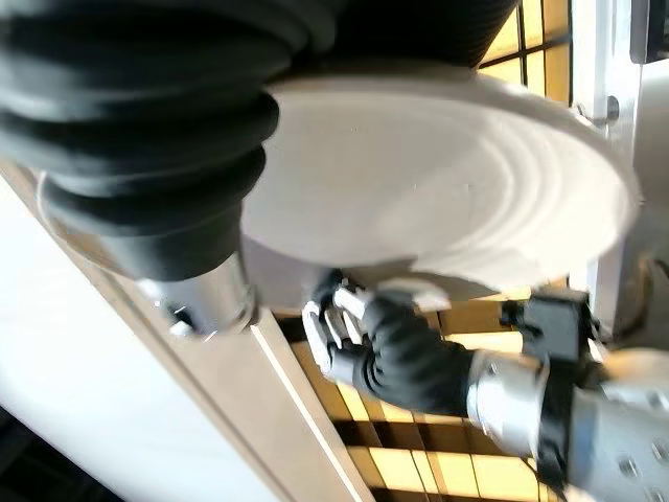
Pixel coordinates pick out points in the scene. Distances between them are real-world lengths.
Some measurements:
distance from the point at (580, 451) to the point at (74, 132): 23.5 cm
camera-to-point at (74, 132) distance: 8.4 cm
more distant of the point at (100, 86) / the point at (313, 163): the point at (313, 163)
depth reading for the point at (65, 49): 6.8 cm
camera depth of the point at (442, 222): 24.3 cm
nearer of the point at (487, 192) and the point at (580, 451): the point at (580, 451)
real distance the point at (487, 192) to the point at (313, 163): 11.4 cm
